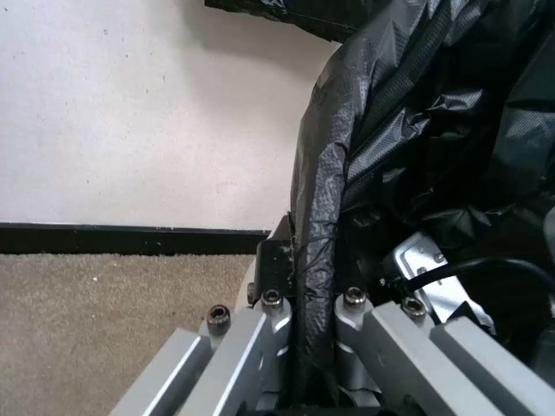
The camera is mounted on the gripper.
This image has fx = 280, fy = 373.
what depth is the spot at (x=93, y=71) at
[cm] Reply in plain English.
The spot at (x=93, y=71) has a depth from the camera of 41.1 cm.
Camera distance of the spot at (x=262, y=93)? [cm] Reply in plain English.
In this image, the depth of the spot at (x=262, y=93) is roughly 48.9 cm.
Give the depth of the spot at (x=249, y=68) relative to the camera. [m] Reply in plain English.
The camera sees the spot at (x=249, y=68) at a depth of 0.463 m.
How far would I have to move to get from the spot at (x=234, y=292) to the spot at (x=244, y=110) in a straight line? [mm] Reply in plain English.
The Euclidean distance from the spot at (x=234, y=292) to the spot at (x=244, y=110) measures 283 mm.
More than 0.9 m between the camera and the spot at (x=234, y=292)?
nope
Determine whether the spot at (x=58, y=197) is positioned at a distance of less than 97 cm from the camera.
yep
